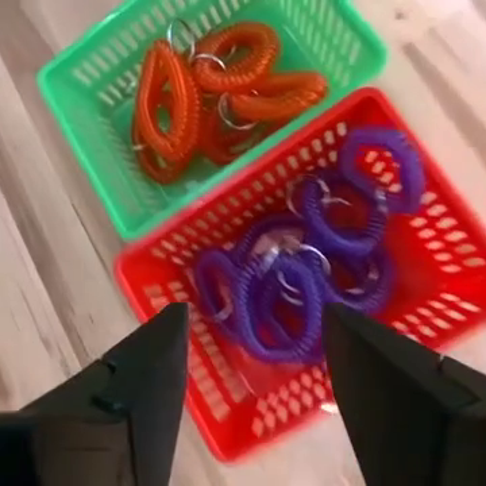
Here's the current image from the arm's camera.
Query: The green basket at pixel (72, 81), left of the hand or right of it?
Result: Left.
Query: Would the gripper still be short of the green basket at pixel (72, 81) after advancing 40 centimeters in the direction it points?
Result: Nope.
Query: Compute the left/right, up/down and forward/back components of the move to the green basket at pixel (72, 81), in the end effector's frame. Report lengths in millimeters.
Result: Left: 95 millimeters, then up: 56 millimeters, then forward: 171 millimeters.
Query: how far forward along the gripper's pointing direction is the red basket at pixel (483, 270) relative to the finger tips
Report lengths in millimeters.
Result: 76 millimeters.
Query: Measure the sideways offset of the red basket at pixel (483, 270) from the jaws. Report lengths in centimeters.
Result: Right: 10.2 centimeters.
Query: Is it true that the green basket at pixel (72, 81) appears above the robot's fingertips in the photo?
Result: Yep.
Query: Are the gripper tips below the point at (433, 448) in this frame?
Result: Nope.
